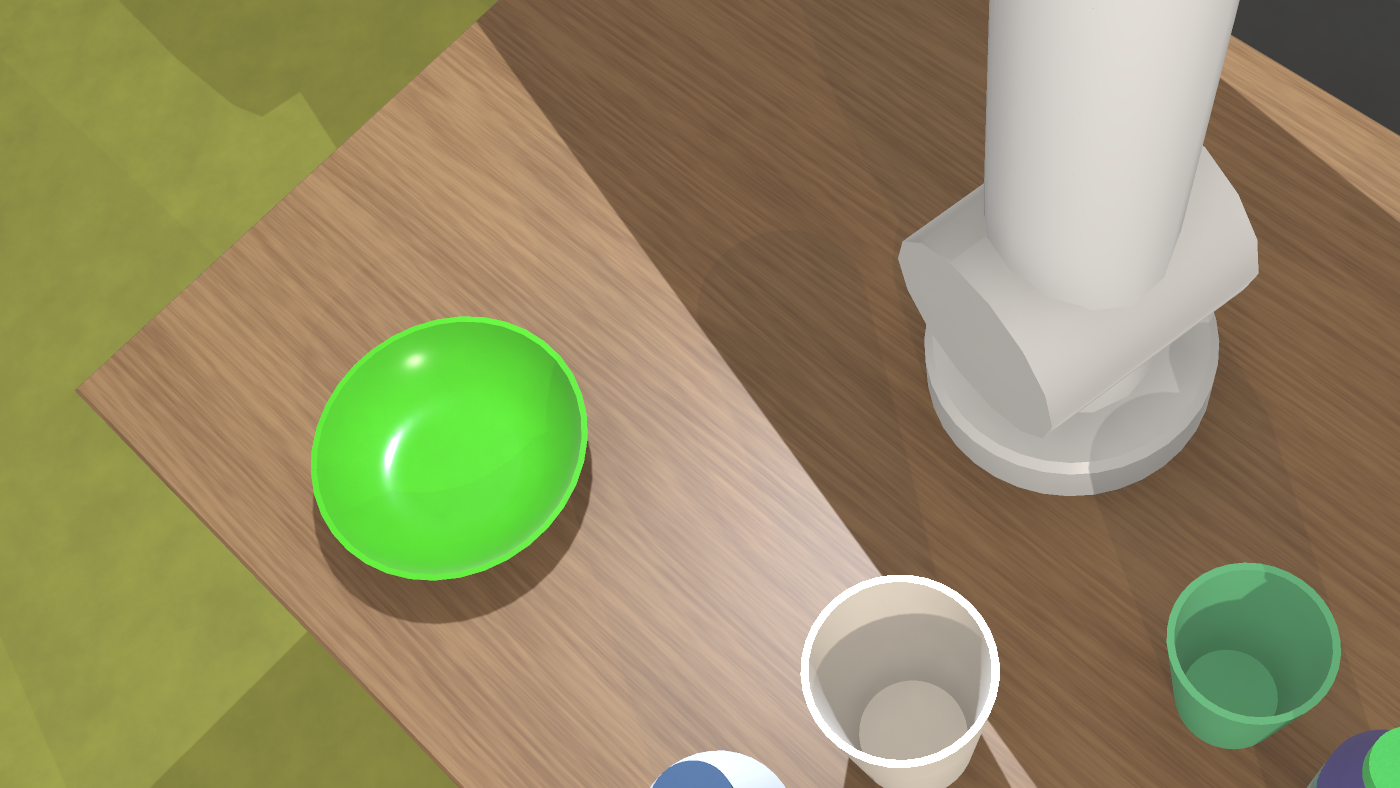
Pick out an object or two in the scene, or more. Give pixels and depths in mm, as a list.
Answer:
- bowl (449, 448): 860 mm

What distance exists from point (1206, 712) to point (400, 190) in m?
0.506

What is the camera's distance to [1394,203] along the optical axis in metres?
0.836

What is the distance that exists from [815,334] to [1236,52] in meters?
0.266

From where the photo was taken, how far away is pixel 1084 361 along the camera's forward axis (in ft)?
2.264

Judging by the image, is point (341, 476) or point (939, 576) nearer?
point (939, 576)

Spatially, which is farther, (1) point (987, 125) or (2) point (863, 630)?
(2) point (863, 630)

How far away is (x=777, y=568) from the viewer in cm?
80.9

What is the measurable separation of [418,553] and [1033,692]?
0.298 metres

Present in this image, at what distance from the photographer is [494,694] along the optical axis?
806mm

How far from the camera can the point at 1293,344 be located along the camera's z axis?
814 millimetres

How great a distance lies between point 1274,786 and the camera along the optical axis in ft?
2.401

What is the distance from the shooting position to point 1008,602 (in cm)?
78.4

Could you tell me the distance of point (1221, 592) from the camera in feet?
2.309

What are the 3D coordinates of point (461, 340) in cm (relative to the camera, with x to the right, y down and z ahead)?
(-12.0, -2.7, 86.4)

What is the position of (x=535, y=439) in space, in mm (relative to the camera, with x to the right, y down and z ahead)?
(-82, 23, 854)

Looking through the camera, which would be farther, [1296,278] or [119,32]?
[119,32]

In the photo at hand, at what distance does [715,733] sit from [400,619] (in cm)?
16.6
